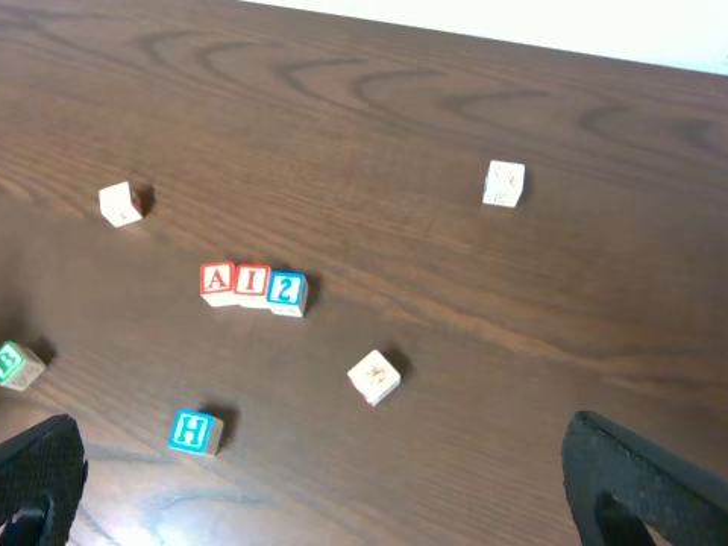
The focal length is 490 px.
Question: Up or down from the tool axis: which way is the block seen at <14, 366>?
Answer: Down.

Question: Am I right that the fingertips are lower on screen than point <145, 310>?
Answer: Yes.

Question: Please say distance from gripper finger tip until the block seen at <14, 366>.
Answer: Roughly 43.3 centimeters.

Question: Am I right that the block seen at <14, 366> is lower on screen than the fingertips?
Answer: No.

